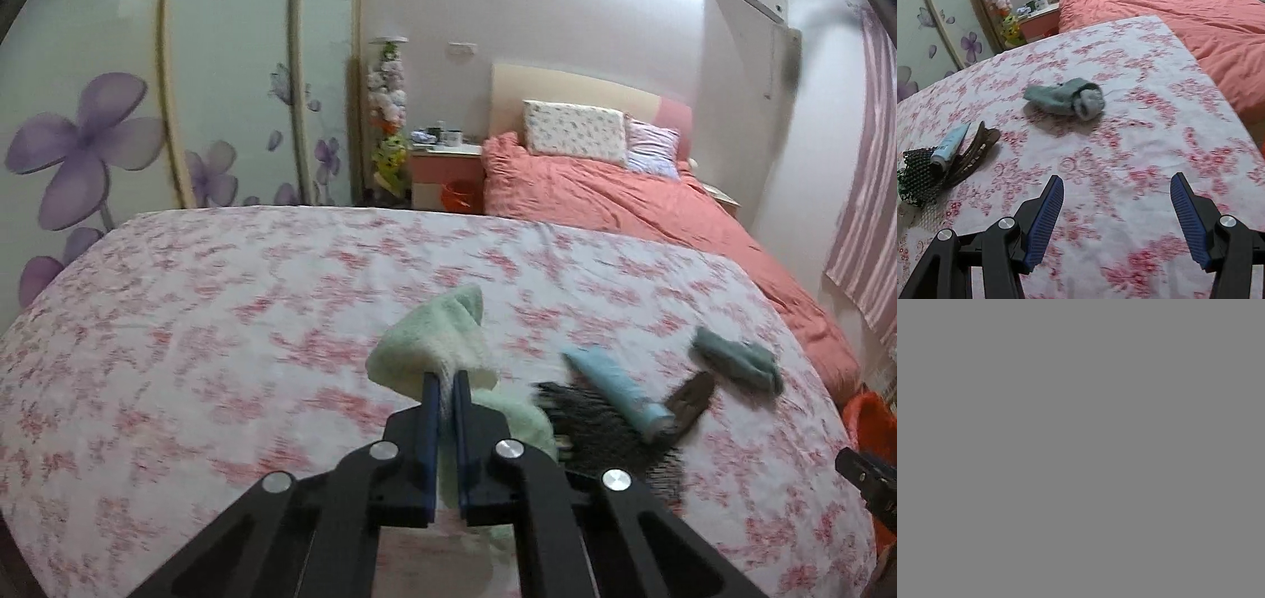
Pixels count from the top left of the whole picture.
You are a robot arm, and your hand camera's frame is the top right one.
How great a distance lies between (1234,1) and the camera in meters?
0.92

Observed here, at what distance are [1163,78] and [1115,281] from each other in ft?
0.70

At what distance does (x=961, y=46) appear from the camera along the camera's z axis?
1.52m

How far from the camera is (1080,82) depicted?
23.2 cm

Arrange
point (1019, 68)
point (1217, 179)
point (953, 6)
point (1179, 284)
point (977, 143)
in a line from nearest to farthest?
point (1179, 284), point (1217, 179), point (977, 143), point (1019, 68), point (953, 6)

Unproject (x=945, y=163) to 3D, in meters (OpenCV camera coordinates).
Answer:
(-0.149, 0.020, 0.214)

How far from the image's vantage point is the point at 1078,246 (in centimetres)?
15.0

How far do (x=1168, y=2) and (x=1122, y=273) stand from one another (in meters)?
1.48

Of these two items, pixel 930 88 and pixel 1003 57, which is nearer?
pixel 1003 57

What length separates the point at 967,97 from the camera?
35.9cm

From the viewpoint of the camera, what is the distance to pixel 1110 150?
0.640ft

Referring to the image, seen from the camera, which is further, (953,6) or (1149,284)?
(953,6)

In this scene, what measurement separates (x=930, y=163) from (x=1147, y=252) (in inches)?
8.83

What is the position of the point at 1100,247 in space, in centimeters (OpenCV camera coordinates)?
(1.1, 6.9, 14.5)

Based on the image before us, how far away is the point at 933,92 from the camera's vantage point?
0.46m

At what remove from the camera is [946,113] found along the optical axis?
13.69 inches

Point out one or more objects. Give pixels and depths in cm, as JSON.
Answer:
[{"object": "blue-grey sock", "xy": [1064, 101], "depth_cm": 22.5}, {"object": "coral cover", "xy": [1246, 31], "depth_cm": 69.4}, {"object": "pink flowered cloth", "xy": [1118, 60], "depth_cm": 28.7}]

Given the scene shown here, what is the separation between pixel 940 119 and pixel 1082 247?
1.119 ft
